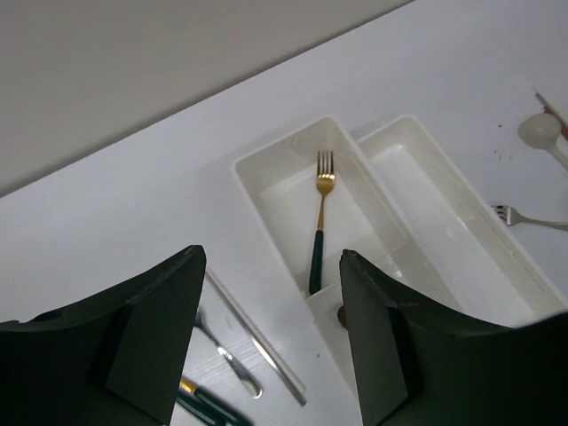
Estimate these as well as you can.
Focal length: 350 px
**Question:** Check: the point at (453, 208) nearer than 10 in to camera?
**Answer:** no

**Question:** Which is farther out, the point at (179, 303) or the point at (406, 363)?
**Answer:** point at (179, 303)

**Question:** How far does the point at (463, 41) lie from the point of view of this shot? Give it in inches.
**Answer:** 21.3

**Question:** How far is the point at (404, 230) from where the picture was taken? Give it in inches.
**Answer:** 15.3

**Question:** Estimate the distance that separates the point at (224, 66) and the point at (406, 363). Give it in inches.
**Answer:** 19.8

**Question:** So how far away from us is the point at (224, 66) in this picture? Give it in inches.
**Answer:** 19.6

